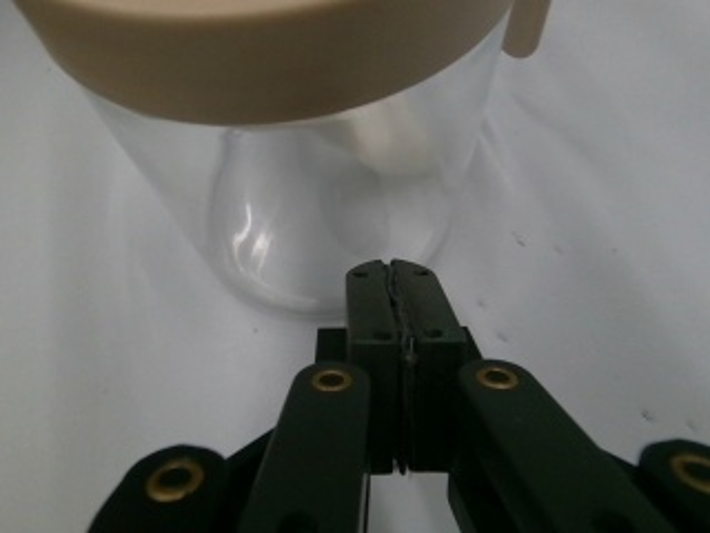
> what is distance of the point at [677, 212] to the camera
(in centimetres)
That's 14.2 cm.
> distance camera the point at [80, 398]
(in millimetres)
Close to 127 mm.
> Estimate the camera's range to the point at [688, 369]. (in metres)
About 0.123 m.
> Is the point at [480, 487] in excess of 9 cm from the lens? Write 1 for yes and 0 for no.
0
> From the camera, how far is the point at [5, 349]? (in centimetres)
About 13.4 cm from the camera.
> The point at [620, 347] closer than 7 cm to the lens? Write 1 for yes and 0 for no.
0
